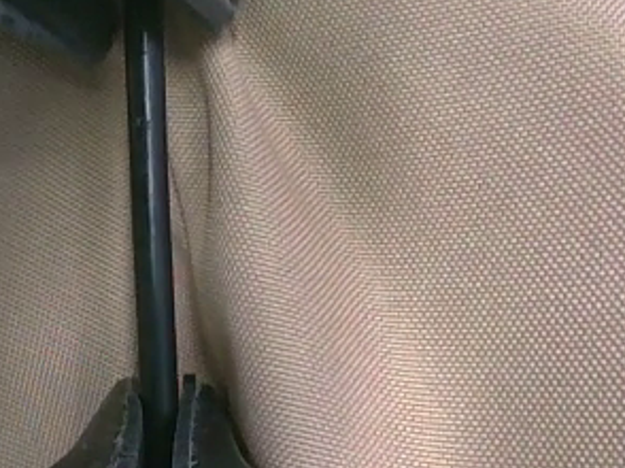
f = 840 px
From the lens, the spot at pixel x=311, y=41 is about 14 centimetres away.
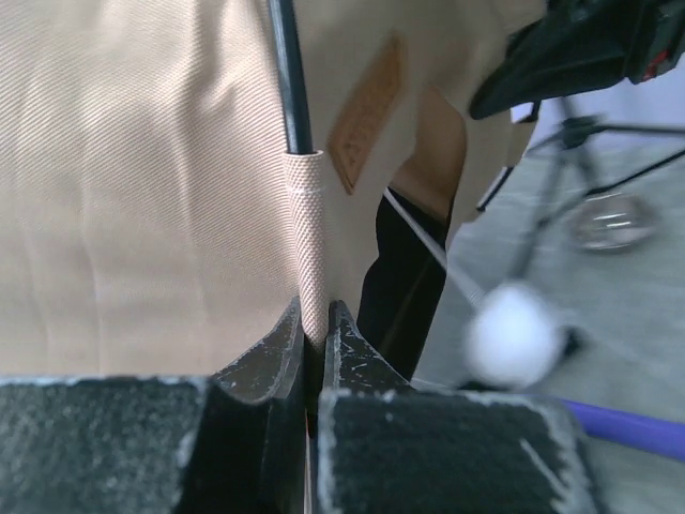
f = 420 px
From the lens, the spot at pixel x=626, y=208 is about 63 centimetres away.
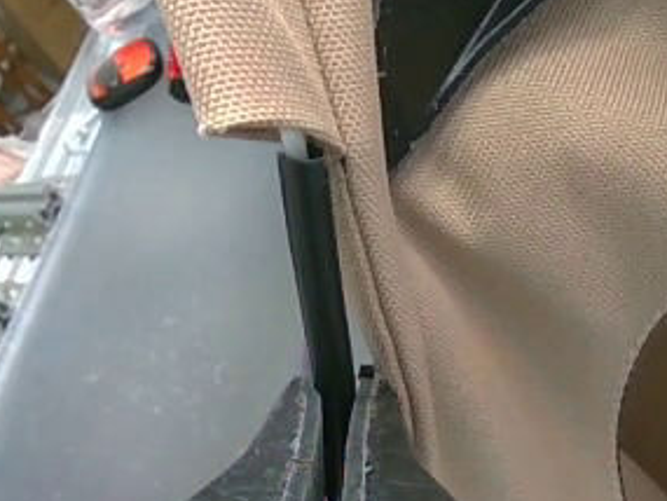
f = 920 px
From the lens, the spot at pixel x=111, y=321 is about 78 centimetres away.
